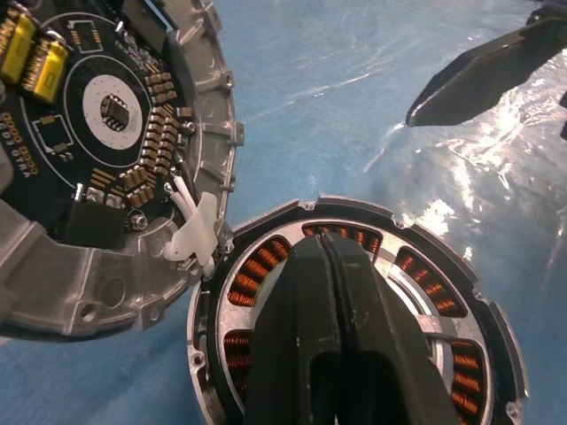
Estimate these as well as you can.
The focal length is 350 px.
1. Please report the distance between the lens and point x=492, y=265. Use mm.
It's about 168 millimetres away.
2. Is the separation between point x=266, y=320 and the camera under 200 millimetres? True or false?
true
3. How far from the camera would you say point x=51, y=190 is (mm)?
I'd say 65 millimetres.
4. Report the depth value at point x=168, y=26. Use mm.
88 millimetres from the camera.
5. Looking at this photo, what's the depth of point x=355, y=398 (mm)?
It's roughly 61 millimetres from the lens.
